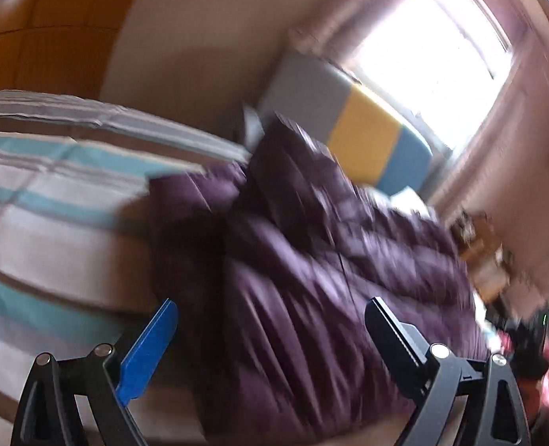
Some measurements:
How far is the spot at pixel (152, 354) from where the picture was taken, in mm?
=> About 77 mm
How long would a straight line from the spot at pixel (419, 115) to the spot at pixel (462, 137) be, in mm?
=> About 440 mm
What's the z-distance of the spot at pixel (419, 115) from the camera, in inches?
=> About 54.8 in
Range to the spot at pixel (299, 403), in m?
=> About 0.104 m
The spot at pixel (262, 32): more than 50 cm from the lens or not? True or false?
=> True
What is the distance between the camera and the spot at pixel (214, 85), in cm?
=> About 112.1 cm
